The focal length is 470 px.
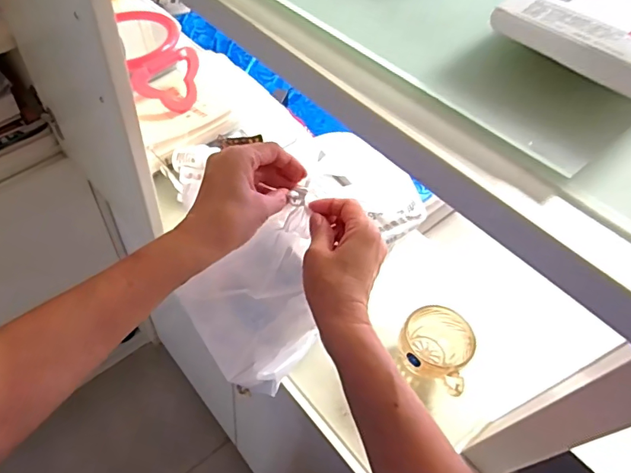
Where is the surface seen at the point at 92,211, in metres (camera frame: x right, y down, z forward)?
(-0.448, -0.050, 0.876)

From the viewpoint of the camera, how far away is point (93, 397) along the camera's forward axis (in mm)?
1366

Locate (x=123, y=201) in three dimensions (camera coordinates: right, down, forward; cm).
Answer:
(-38.2, -6.8, 87.4)

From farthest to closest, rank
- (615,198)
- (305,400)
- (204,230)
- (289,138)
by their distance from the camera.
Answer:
(289,138) > (305,400) > (204,230) > (615,198)

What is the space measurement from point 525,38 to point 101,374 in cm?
148.5

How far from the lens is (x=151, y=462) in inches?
51.33

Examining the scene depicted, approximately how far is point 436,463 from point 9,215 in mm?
813

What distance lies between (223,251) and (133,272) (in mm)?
73

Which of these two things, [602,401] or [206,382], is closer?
[602,401]

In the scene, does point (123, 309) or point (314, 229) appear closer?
point (123, 309)

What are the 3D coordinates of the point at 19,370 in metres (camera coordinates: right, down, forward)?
(-0.203, 0.092, 0.287)

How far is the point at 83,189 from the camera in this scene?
0.843 meters

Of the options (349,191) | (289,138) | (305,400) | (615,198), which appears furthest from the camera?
(289,138)

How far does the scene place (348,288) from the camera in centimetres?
38.3

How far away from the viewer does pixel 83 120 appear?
75.1cm

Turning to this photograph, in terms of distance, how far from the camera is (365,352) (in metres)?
0.369

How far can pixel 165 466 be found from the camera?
130.2cm

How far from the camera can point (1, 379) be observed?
28.0 centimetres

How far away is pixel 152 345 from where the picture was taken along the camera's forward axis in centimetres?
143.7

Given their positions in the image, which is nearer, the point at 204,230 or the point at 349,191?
the point at 204,230

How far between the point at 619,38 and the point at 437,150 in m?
0.084

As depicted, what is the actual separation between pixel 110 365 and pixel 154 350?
0.494ft

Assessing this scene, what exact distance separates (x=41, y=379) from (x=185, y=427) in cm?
117.5
